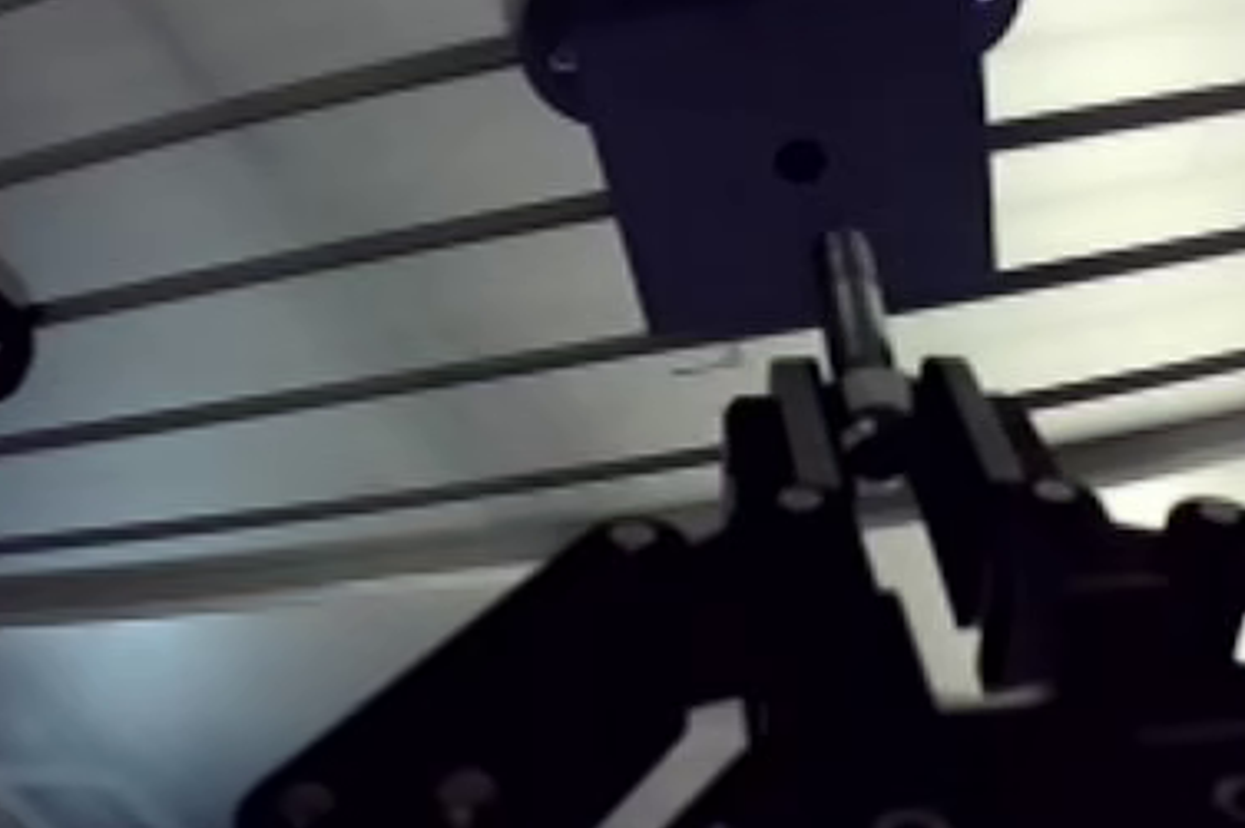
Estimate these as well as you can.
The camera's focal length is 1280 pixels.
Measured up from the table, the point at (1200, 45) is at 0.0 cm.
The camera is 27.0 cm above the table.
